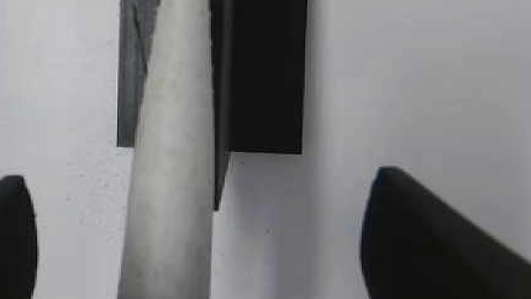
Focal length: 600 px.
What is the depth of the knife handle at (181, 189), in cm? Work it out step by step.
Real size: about 1.7 cm
Edges: (130, 186), (212, 191)
Size in the image = sqrt((212 - 130)^2 + (191 - 186)^2) = 82 px
Distance = focal length * real size / size in the image = 600 * 1.7 / 82 = 12.4 cm
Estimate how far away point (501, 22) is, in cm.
24.9
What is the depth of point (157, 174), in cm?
12.0
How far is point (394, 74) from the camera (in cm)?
25.3
